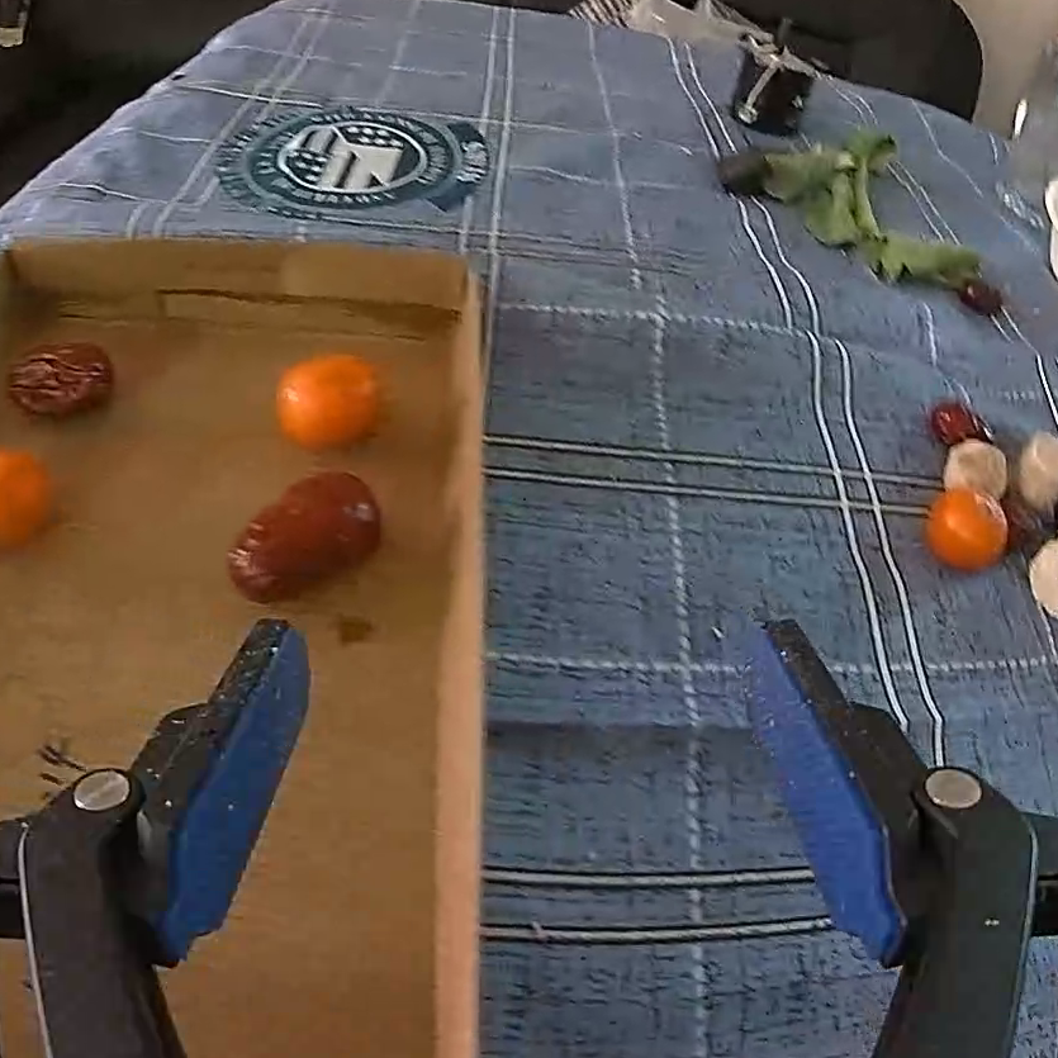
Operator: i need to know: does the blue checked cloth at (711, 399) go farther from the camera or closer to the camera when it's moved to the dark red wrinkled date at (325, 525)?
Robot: closer
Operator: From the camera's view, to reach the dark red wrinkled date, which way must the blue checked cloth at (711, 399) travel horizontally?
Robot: left
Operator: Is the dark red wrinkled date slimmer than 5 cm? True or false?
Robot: true
